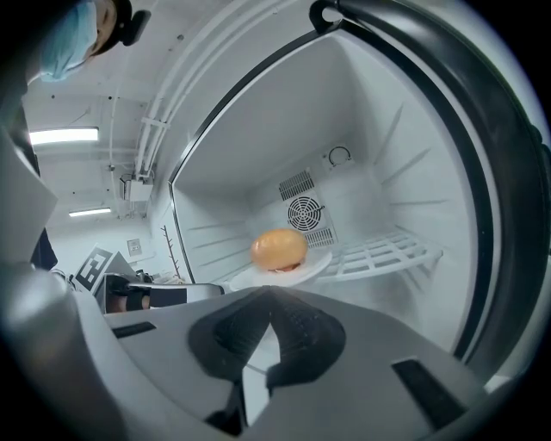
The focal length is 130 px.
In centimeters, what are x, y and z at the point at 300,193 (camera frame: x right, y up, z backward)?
(6.7, 7.0, -30.6)

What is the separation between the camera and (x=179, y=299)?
0.347ft

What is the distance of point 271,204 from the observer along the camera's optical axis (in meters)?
0.354

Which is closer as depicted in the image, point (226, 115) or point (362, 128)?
point (226, 115)

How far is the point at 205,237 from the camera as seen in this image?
0.892 ft

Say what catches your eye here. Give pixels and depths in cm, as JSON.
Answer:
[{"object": "round fan grille", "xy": [303, 211], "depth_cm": 30.5}]

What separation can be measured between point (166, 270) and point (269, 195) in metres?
3.277

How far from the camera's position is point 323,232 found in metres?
0.287

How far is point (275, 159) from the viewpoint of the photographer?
0.281 meters

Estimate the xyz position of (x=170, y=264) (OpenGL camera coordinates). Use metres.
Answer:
(-2.017, -0.834, -2.108)

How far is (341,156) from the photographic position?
24.4 centimetres

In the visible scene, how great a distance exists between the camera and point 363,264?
0.408ft

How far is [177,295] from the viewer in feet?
0.348

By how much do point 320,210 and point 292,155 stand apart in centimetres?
14.2

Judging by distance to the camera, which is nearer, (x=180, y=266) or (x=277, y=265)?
(x=277, y=265)

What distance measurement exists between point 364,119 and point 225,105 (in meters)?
0.194

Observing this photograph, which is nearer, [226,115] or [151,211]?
[226,115]

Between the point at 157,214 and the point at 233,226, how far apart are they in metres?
3.100
